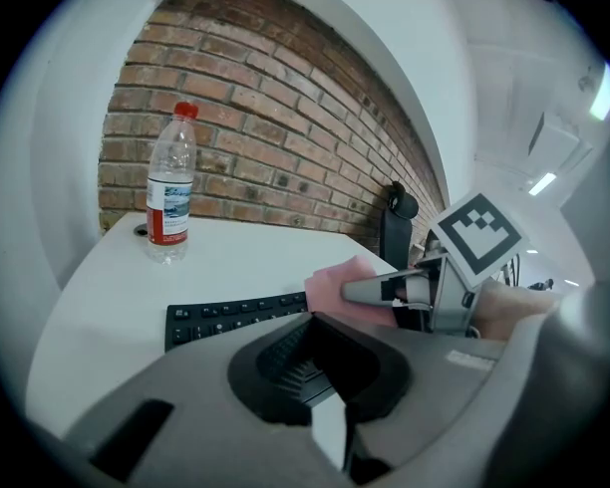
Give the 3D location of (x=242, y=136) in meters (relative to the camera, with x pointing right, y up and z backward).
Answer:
(-0.162, 0.275, -0.322)

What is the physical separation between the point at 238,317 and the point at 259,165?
386mm

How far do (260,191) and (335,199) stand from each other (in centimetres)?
30.7

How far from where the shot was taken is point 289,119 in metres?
0.352

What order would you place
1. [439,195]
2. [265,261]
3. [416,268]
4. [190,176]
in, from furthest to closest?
[439,195]
[265,261]
[190,176]
[416,268]

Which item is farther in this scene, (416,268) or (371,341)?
(416,268)

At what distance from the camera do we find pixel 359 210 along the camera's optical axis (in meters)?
0.705

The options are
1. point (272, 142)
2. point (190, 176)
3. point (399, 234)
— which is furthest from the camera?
point (399, 234)

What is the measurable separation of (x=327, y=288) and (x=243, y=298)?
0.120 metres

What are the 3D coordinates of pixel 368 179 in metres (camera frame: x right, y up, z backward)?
(0.295, 0.301, -0.637)

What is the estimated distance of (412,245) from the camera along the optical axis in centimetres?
154.6

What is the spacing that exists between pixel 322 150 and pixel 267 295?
1.549 ft

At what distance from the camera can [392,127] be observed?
1.813 feet

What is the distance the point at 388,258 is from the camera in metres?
0.651

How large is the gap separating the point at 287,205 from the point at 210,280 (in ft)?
1.161

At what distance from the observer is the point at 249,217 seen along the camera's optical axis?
445 mm

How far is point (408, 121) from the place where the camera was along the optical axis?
22.69 inches

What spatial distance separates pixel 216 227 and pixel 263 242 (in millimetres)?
128

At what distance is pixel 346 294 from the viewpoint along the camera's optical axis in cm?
17.6

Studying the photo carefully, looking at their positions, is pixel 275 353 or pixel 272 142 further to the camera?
pixel 272 142

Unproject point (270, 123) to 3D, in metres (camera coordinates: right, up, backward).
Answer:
(-0.095, 0.325, -0.337)

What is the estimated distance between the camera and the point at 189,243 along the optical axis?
0.258m

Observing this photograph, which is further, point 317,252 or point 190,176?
point 317,252
